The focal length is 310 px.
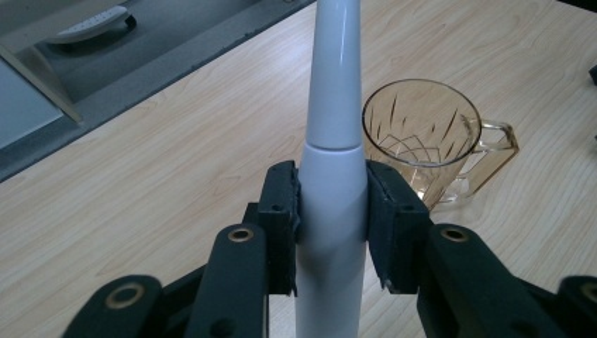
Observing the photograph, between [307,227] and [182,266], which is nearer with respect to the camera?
[307,227]

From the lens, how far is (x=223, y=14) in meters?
1.573

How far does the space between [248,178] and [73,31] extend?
165.3 cm

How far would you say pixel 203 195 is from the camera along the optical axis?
0.309 metres

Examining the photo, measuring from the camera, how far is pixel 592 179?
27.4 cm

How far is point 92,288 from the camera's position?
269 millimetres

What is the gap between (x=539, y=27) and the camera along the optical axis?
1.282 ft

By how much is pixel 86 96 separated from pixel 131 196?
4.364 feet

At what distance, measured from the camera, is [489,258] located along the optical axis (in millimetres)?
63

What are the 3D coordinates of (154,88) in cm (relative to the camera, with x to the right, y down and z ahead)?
(-63.1, -35.4, 132.8)

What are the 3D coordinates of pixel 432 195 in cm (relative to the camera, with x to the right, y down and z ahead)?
(9.9, 1.9, 22.5)

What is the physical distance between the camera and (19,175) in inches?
13.80

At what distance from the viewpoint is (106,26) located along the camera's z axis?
1.500m

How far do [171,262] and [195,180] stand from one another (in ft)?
0.280

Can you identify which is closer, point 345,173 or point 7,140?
point 345,173

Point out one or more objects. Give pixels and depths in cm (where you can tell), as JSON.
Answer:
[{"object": "amber glass mug", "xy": [423, 141]}, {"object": "toothbrush", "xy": [332, 169], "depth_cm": 8.5}]

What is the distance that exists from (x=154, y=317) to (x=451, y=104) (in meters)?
0.228
